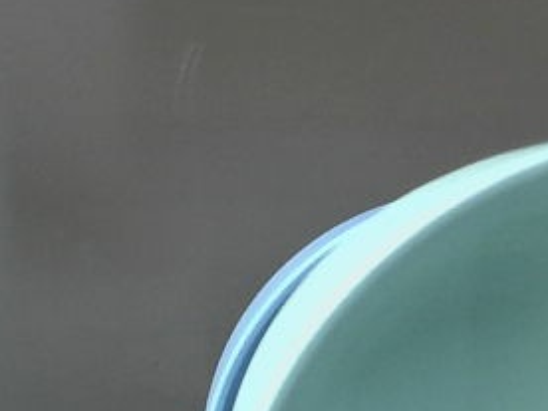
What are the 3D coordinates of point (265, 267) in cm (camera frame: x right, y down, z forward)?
(-0.3, 1.7, 26.2)

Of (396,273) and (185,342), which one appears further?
(185,342)

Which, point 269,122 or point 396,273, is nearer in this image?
point 396,273

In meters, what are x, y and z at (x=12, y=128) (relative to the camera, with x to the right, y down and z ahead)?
(-0.070, -0.021, 0.240)

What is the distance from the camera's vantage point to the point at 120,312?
0.833 ft

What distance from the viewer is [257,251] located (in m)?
0.261

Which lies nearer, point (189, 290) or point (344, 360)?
point (344, 360)

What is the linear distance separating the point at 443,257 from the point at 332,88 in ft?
0.287

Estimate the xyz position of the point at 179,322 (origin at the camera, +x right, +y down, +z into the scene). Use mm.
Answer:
(-27, 33, 259)

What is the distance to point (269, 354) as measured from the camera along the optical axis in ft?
0.520

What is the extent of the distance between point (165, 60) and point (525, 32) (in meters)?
0.102

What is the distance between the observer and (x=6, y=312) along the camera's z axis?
246 mm

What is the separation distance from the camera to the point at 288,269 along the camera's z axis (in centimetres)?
26.1

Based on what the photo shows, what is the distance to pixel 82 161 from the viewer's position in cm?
24.6

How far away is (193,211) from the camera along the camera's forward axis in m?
0.255

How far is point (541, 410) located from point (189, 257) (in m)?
0.100

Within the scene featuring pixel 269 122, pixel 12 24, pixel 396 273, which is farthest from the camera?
pixel 269 122

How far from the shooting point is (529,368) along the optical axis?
0.199 m

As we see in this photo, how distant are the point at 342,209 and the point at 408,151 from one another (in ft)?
0.081

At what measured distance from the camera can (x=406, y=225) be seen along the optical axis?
0.524 feet

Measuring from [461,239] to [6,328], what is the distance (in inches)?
5.06

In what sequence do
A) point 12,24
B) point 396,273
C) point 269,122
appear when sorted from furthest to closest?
1. point 269,122
2. point 12,24
3. point 396,273
